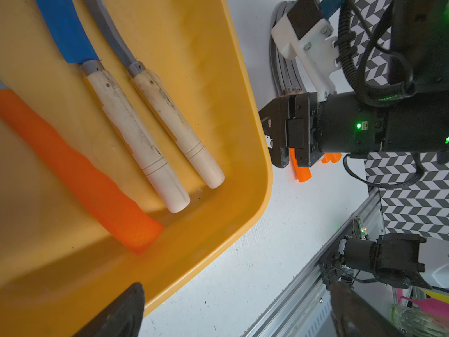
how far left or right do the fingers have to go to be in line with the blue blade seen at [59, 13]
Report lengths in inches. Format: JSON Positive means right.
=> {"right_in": -4.8}
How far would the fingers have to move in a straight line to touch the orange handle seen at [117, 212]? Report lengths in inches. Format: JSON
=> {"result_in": 4.3}
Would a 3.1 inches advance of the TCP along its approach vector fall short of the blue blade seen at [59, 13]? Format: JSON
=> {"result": true}
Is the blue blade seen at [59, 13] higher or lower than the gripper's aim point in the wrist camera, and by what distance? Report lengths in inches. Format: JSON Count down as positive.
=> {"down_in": -5.0}
